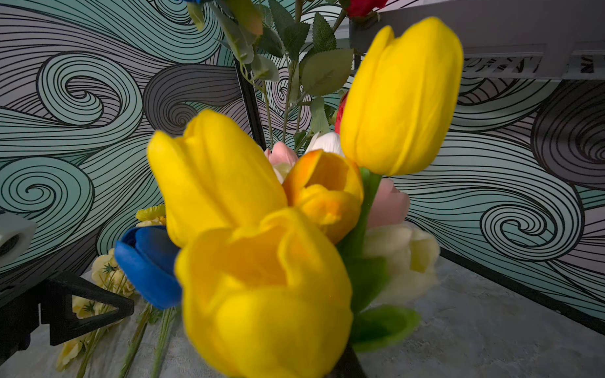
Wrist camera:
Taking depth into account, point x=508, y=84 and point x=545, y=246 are 25.5 centimetres apart.
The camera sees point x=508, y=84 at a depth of 31.0 centimetres.
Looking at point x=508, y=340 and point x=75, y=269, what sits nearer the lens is point x=508, y=340.
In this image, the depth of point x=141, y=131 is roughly 54.0 centimetres.
